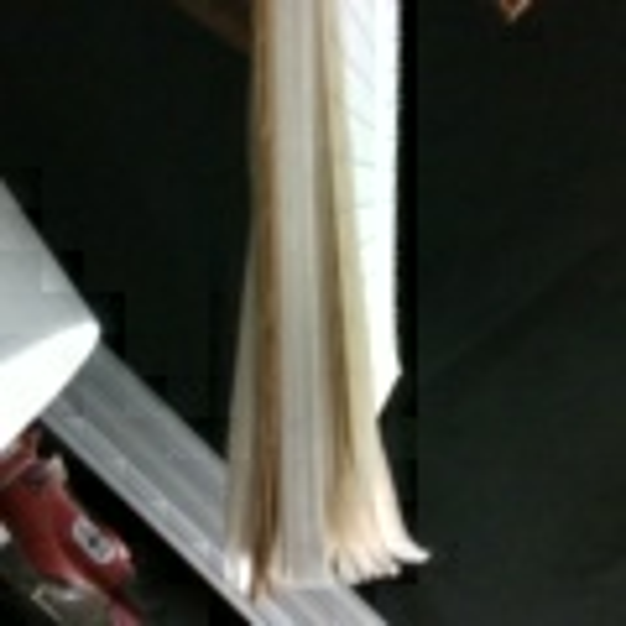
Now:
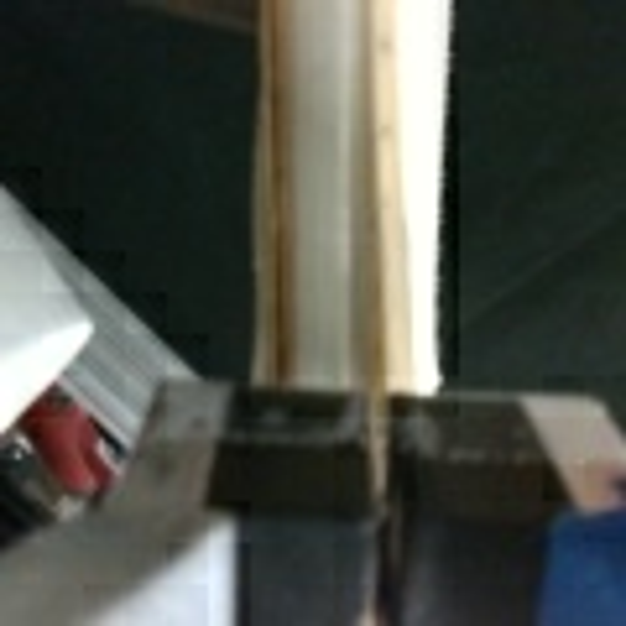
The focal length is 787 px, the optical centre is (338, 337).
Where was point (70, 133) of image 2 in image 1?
[62, 207]
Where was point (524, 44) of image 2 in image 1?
[475, 119]
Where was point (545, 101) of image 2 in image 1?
[496, 168]
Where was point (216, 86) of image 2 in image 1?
[200, 161]
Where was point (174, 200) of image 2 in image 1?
[160, 267]
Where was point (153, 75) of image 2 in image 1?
[142, 153]
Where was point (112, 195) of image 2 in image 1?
[100, 264]
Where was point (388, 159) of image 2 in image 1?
[335, 95]
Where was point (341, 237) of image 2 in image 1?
[306, 146]
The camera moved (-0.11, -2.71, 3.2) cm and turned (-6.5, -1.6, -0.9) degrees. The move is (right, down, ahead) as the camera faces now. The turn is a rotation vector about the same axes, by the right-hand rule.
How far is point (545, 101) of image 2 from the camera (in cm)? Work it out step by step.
Same point in image 1: (496, 168)
Lens distortion: small
Without the rotation = (496, 168) rotated by (6.5, 1.6, 0.9) degrees = (528, 73)
Disparity in y = 73 - 101 = -28 px
Pixels from centre = 73 - 337 = -264 px
Depth = (focal length * move down - pixels from centre * move ahead) / disparity = (787 * (-2.71) - (-264) * 3.2) / (-28) = (-2132.77 - (-844.8)) / (-28) = -1287.97 / (-28) = 46.0 cm
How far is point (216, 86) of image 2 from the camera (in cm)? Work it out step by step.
Same point in image 1: (200, 161)
Lens distortion: small
Without the rotation = (200, 161) rotated by (6.5, 1.6, 0.9) degrees = (222, 63)
Disparity in y = 63 - 86 = -23 px
Pixels from centre = 63 - 337 = -274 px
Depth = (focal length * move down - pixels from centre * move ahead) / disparity = (787 * (-2.71) - (-274) * 3.2) / (-23) = (-2132.77 - (-876.8)) / (-23) = -1255.97 / (-23) = 54.6 cm
